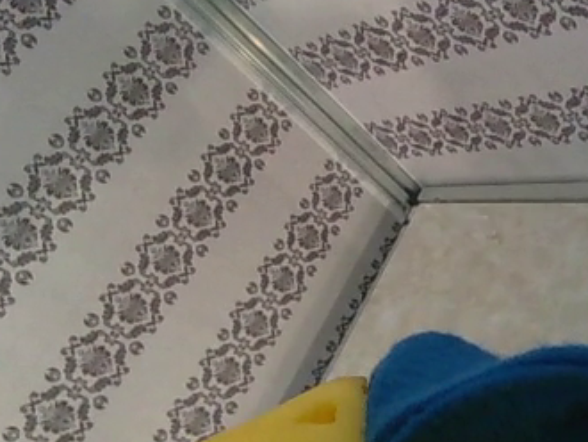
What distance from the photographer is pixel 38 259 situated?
700 millimetres

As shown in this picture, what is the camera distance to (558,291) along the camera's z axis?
2.008 ft

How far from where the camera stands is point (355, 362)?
0.77m

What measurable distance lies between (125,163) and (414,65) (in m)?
0.31

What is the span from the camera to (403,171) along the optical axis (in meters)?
0.89

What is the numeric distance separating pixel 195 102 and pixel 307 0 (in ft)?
0.57

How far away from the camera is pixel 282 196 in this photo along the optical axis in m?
0.84

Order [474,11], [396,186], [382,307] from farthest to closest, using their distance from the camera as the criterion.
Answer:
[396,186]
[382,307]
[474,11]

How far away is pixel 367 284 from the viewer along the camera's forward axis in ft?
2.80

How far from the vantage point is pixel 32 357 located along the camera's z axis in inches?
27.64

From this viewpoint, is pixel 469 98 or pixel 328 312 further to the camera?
pixel 328 312

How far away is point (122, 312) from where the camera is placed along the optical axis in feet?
2.44

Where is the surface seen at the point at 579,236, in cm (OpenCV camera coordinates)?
(26.5, 1.5, 63.0)

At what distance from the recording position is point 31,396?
27.67 inches

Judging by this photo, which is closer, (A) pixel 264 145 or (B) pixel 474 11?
(B) pixel 474 11

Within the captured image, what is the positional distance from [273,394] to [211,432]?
83mm

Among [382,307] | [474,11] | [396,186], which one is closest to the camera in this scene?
[474,11]

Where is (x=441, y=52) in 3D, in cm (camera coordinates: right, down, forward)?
(14.0, -16.0, 64.8)

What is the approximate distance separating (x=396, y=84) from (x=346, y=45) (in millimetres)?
68

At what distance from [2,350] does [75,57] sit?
0.28m

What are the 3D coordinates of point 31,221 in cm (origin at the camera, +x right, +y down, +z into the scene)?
(-24.7, -0.1, 69.5)

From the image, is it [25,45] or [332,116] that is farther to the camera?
[332,116]

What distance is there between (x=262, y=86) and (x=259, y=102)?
0.76 inches
